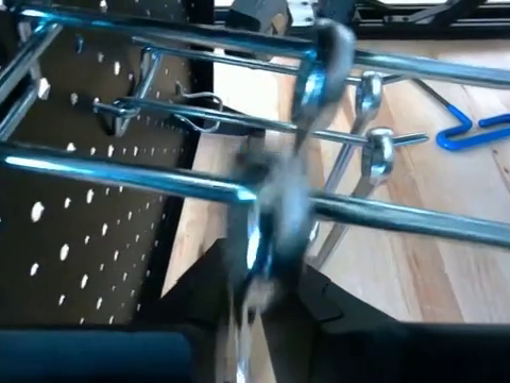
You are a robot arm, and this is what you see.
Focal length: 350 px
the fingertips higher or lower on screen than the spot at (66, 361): higher
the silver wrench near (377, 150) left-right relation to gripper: right
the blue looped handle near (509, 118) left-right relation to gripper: right
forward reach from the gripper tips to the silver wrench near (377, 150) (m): 0.04
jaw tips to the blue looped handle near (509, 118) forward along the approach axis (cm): 29
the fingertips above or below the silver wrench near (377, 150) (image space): below
